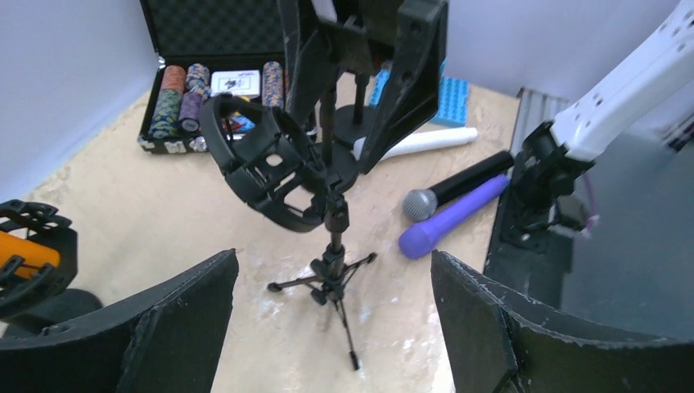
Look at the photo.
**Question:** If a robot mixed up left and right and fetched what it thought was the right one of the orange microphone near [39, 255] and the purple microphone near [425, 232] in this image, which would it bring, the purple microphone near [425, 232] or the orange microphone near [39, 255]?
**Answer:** the orange microphone

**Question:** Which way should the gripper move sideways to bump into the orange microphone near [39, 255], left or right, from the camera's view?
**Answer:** left

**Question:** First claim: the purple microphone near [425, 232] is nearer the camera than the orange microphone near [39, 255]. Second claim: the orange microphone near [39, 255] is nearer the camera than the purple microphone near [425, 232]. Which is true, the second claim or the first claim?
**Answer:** the second claim

